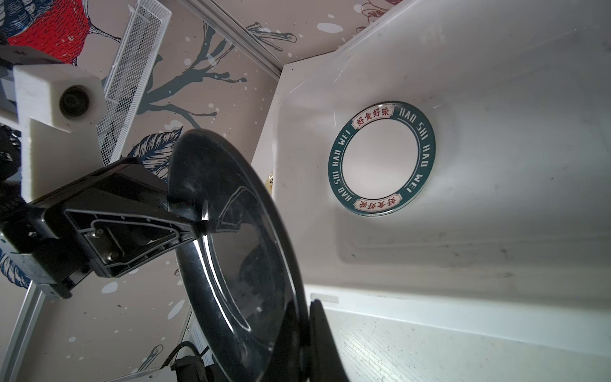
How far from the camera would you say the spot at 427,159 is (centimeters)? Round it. 30 cm.
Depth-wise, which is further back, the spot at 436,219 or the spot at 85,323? The spot at 85,323.
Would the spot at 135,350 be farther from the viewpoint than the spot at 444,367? Yes.
